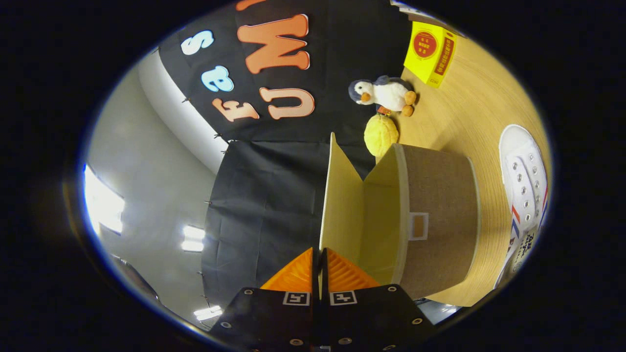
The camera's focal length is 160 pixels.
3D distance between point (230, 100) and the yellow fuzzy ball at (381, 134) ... 91.1 centimeters
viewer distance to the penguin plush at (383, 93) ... 38.3 centimeters
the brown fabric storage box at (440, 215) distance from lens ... 16.1 centimeters
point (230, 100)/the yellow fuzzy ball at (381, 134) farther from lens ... point (230, 100)
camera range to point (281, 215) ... 105.3 centimeters
